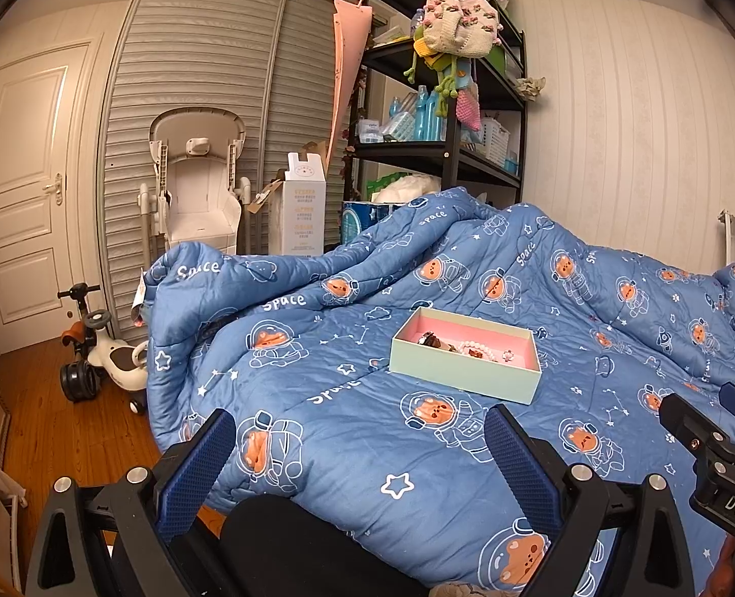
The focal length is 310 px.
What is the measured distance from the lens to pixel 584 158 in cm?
114.9

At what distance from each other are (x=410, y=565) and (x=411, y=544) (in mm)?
19

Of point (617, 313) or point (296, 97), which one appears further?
point (296, 97)

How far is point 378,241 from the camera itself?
73.2 cm

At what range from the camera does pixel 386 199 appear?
101.9 centimetres

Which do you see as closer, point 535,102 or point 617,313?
point 617,313

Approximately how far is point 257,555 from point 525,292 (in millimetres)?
665

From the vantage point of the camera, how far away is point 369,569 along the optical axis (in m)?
0.173

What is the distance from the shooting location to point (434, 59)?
776 mm

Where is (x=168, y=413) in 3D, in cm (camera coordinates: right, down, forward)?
(-27.2, 15.3, 34.2)

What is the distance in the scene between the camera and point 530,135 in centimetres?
132.5

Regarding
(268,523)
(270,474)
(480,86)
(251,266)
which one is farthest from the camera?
(480,86)

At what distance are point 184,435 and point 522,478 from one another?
1.359 ft

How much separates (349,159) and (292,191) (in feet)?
1.744

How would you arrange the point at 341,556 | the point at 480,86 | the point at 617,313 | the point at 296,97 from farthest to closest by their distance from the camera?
the point at 296,97
the point at 480,86
the point at 617,313
the point at 341,556

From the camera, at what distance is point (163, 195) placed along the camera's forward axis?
1084mm

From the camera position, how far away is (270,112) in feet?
4.764

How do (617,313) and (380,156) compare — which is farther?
(380,156)

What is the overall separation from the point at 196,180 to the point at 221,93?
49.4 cm

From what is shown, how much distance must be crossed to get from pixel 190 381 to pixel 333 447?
0.253 meters

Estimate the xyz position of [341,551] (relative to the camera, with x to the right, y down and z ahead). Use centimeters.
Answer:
(-2.0, 20.6, 19.2)

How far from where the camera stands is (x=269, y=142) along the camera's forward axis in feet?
4.984

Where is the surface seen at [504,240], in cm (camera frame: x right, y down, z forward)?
(29.9, -13.1, 62.7)
